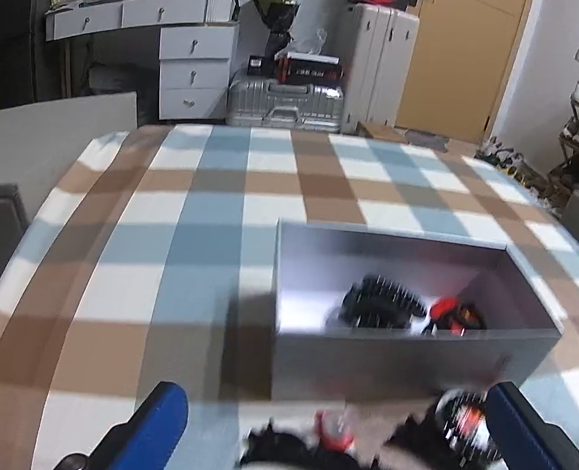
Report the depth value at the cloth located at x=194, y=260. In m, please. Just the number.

0.298

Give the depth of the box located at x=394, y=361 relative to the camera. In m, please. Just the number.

0.178

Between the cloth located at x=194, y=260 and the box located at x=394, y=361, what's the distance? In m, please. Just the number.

0.186

